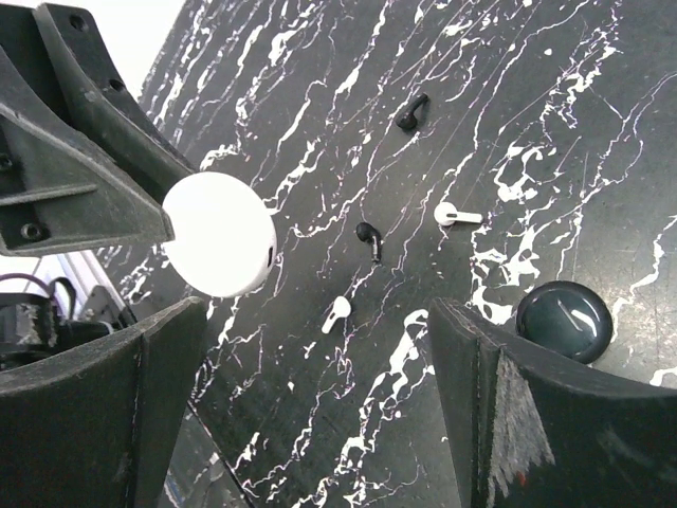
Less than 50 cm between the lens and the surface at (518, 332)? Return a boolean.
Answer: True
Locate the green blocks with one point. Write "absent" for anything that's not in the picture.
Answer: absent
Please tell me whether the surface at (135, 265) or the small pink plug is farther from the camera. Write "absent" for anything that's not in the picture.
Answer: absent
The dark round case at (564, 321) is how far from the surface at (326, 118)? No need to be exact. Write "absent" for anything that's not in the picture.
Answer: 27 cm.
